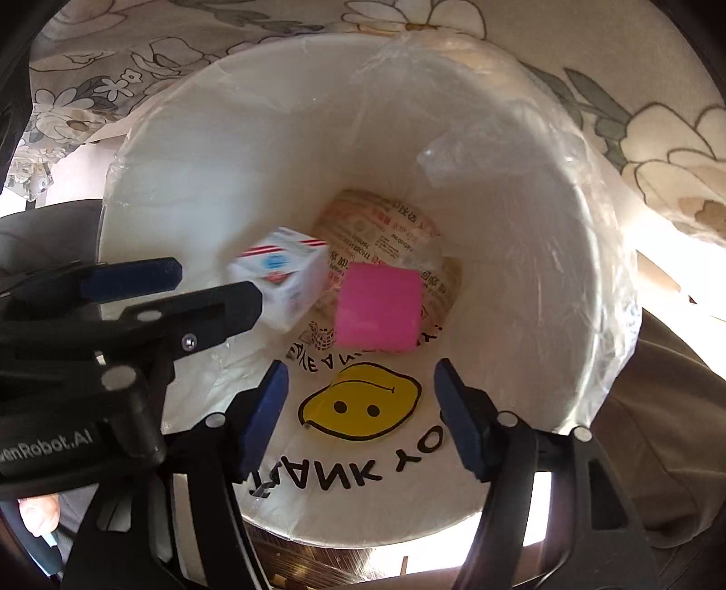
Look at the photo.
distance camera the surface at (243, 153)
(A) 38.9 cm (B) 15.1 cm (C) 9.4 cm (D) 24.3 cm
B

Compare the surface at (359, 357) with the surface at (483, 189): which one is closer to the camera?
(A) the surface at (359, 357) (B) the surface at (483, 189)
B

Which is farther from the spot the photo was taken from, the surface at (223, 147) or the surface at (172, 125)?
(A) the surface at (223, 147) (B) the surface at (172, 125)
A

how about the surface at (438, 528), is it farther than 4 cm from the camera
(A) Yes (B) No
A

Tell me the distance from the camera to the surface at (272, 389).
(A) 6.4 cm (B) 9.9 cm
B

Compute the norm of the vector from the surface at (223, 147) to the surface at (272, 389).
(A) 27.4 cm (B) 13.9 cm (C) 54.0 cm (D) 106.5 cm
B

